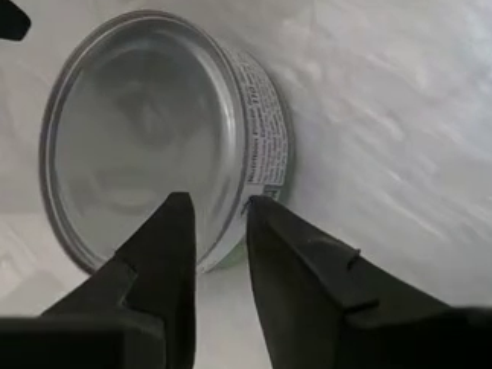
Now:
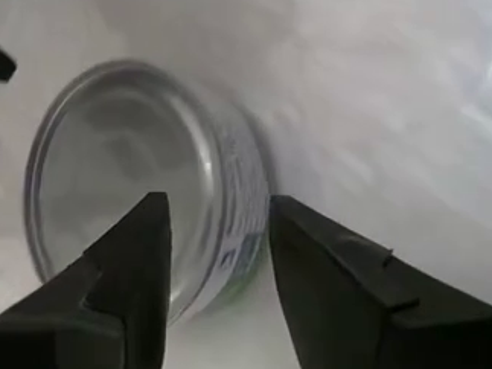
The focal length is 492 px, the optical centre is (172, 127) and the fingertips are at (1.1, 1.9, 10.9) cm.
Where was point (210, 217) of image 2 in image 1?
[231, 165]
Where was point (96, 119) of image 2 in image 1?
[113, 77]
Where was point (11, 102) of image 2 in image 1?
[24, 69]
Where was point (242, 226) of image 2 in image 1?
[263, 175]
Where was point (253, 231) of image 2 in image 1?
[273, 182]
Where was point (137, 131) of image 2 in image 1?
[157, 90]
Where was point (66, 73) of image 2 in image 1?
[81, 33]
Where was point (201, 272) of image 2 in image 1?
[219, 224]
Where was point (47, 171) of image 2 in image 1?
[62, 133]
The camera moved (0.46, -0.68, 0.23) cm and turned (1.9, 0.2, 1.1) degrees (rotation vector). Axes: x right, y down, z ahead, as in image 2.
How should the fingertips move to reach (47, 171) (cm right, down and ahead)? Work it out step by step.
Match in image 1: (62, 133)
Lens distortion: small
Corrected for the turn = (62, 133) rotated by (-1.9, -0.2, -1.1) degrees = (60, 151)
Shift in y = 151 - 171 = -20 px
Pixels from centre = 151 - 127 = 24 px
Depth = (focal length × move down - pixels from centre × move ahead) / shift = (492 × (-0.68) - 24 × 0.23) / (-20) = (-334.56 - 5.52) / (-20) = -340.08 / (-20) = 17.0 cm
Right of the camera = (x - centre x) × depth / focal length = (47 - 172) × 17.0 / 492 = -4.3 cm
Down from the camera = (y - centre y) × depth / focal length = (171 - 127) × 17.0 / 492 = 1.5 cm
Offset = (right, down, depth) - fingertips = (-4.3, 1.5, 17.0) - (1.1, 1.9, 10.9) = (-5.4, -0.4, 6.1) cm
Is that point where the fingertips would close? no
